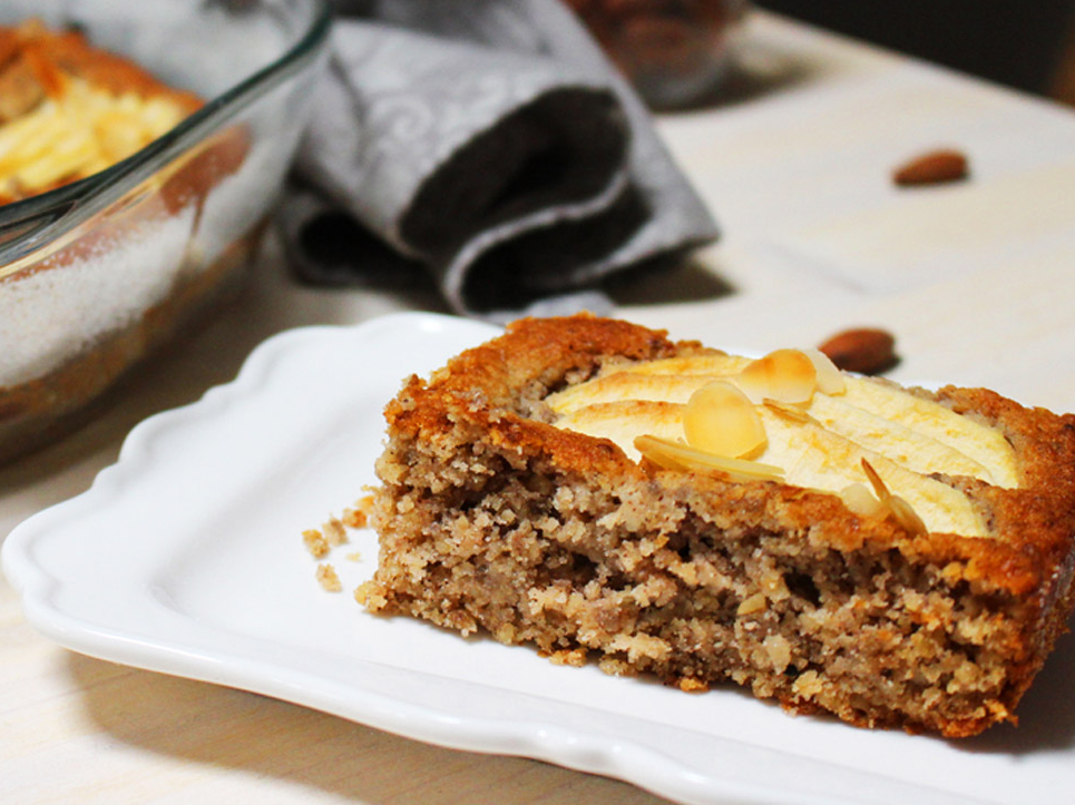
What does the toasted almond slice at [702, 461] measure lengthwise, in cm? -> Roughly 1.8 cm.
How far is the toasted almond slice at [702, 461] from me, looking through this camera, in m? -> Roughly 0.233 m.
